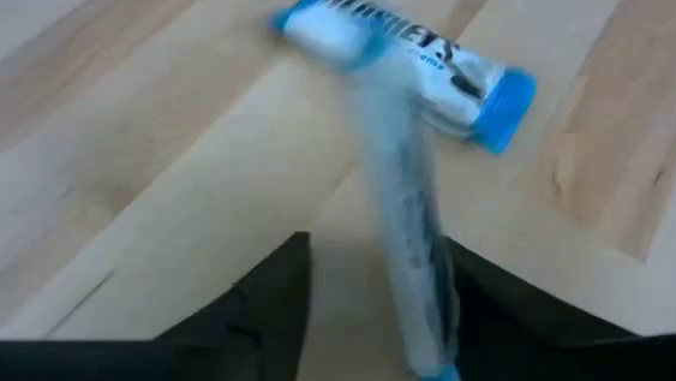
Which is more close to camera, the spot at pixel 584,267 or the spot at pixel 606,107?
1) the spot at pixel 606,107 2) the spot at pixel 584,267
2
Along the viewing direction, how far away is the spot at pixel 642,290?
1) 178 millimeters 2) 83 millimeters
2
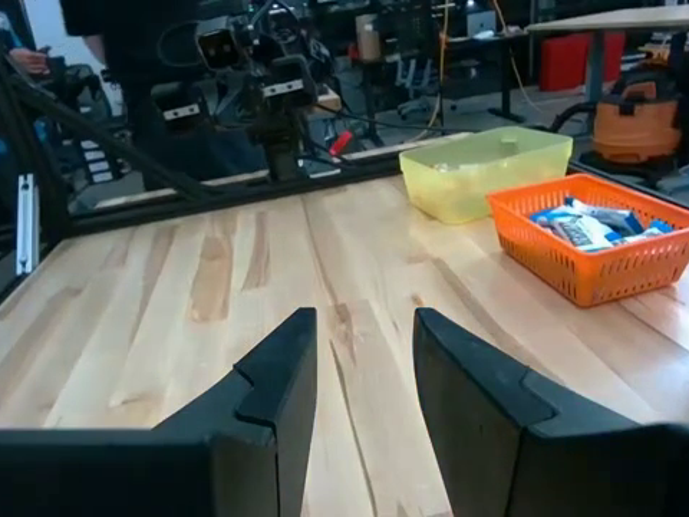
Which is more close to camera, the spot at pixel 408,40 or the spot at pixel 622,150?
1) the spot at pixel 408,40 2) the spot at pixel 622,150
2
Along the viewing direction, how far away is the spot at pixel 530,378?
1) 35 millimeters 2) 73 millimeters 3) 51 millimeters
2
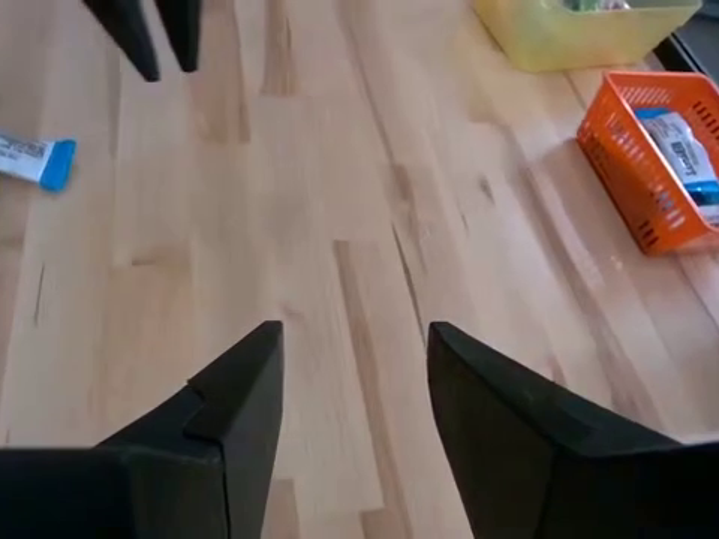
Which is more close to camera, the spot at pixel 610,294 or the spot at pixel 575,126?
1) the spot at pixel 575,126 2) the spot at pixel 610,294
2
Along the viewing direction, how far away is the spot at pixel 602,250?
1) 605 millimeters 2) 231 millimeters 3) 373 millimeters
3
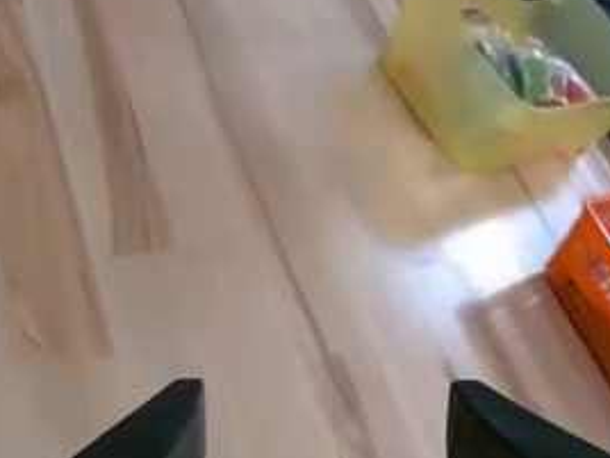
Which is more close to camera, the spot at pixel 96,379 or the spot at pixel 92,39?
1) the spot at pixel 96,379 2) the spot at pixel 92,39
1
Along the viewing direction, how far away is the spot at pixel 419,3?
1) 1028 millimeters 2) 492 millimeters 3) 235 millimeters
2
